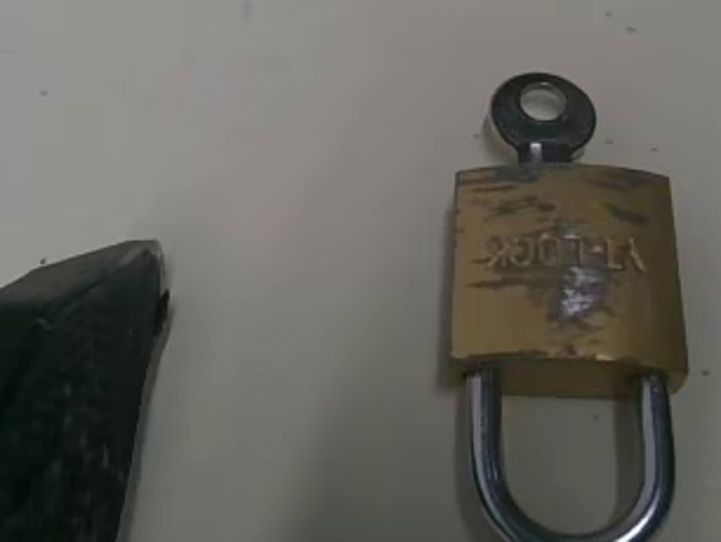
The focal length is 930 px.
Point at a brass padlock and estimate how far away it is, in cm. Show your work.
Pixel: (564, 248)
Edges: (451, 320), (682, 320)
Span in pixels = 682 − 451 = 231 px
Actual span ≈ 2.3 cm
Depth = focal length × actual span ÷ span in pixels = 930 × 2.3 ÷ 231 = 9.3 cm
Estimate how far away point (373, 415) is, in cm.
9.8
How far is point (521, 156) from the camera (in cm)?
10.9
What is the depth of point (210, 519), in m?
0.093
